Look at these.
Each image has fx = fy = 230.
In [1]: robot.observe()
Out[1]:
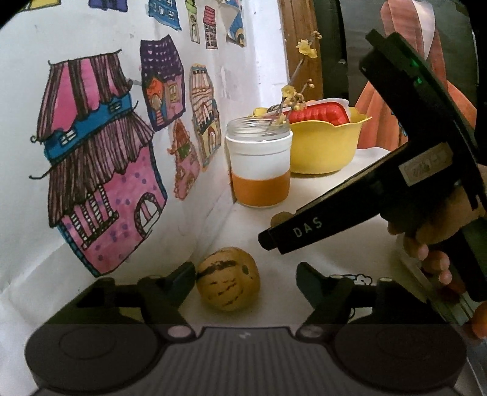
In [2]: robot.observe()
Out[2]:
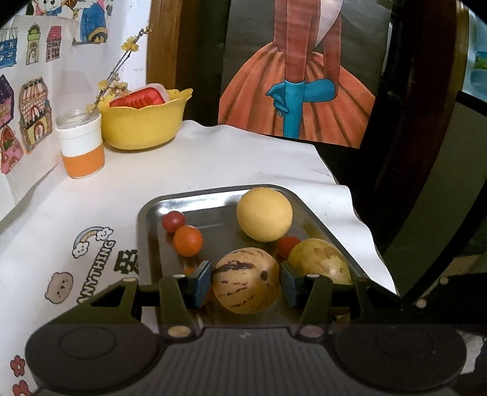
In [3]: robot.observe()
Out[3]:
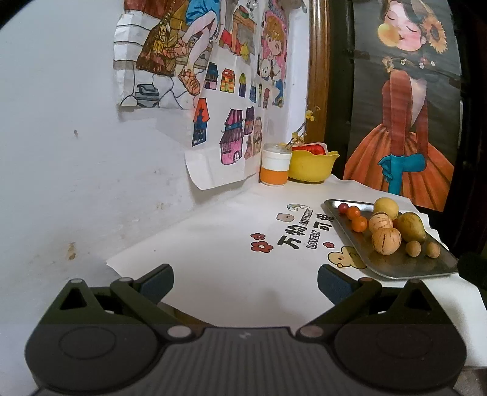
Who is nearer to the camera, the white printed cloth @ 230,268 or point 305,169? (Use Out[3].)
white printed cloth @ 230,268
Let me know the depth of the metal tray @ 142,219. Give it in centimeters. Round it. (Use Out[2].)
23
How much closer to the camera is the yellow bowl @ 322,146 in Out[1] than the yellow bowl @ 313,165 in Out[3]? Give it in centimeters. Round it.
33
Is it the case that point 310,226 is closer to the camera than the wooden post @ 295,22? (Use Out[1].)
Yes
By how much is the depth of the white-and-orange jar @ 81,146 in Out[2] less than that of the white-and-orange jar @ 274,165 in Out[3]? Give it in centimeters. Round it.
32
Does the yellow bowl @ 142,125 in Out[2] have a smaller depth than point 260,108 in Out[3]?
Yes
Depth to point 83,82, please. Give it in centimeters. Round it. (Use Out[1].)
7
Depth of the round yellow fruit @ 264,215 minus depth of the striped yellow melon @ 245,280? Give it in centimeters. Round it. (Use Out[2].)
8
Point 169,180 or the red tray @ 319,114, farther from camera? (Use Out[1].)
red tray @ 319,114
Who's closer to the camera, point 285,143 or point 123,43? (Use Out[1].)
point 123,43
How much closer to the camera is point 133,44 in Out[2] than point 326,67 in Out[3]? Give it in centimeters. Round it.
41
